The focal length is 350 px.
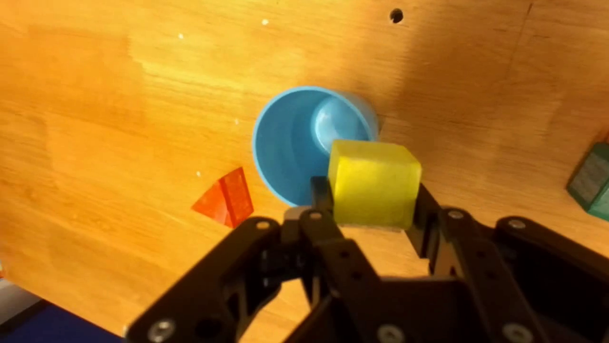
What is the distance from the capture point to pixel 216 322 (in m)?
0.081

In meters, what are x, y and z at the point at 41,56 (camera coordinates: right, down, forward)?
(-0.293, -0.128, 0.386)

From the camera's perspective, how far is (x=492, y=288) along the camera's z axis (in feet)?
0.268

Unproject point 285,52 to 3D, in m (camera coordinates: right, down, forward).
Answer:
(-0.017, -0.098, 0.284)

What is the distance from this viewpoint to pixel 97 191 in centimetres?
42.0

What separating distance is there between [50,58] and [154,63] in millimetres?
145

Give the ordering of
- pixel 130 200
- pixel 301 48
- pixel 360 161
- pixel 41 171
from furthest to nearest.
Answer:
pixel 41 171 > pixel 130 200 > pixel 301 48 > pixel 360 161

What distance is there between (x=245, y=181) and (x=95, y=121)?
0.631ft

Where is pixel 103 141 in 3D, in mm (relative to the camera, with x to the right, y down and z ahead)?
(-226, -35, 390)

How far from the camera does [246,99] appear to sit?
12.22 inches

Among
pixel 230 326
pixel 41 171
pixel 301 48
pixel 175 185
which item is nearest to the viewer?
pixel 230 326

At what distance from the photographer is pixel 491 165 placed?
0.836 feet

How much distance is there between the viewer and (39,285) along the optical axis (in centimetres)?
53.5

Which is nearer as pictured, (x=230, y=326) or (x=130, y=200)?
(x=230, y=326)

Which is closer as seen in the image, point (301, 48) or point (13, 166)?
point (301, 48)

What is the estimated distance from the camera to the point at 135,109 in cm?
36.0

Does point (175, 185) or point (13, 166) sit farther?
point (13, 166)

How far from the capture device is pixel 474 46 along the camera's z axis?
0.236m

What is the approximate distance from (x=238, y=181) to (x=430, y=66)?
0.191 metres

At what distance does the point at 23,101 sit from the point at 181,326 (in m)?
0.478

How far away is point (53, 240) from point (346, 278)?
0.542m

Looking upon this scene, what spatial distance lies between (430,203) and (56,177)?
473 mm

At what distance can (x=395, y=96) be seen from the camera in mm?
264
